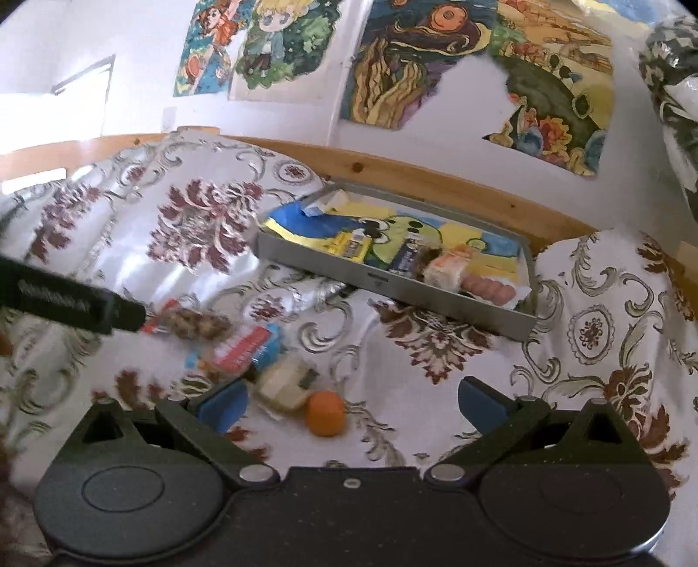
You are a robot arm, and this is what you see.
What's the z-distance of pixel (191, 142) from the camera?
Options: 47.0 cm | 224.8 cm | 102.8 cm
47.0 cm

Which one's further back, pixel (614, 260) or pixel (486, 232)?
Options: pixel (486, 232) | pixel (614, 260)
pixel (486, 232)

quick q: pixel (505, 280) under 78 cm from the cam?
Options: No | Yes
Yes

Depth to pixel (436, 252), please.
Options: 43.2 cm | 21.3 cm
43.2 cm

the camera and pixel (406, 135) more than 30 cm apart?
Options: No | Yes
Yes

Estimate how far from the lens pixel (521, 252) is.
Options: 24.2 cm | 12.3 cm | 47.4 cm | 92.9 cm
47.4 cm

How far are pixel (191, 142) and pixel (486, 232) from each other?
Options: 19.4 cm | 32.2 cm | 53.6 cm
53.6 cm

What is the direct line distance between pixel (406, 135) and pixel (521, 252)?
Options: 7.9 cm | 15.7 cm | 31.1 cm
31.1 cm

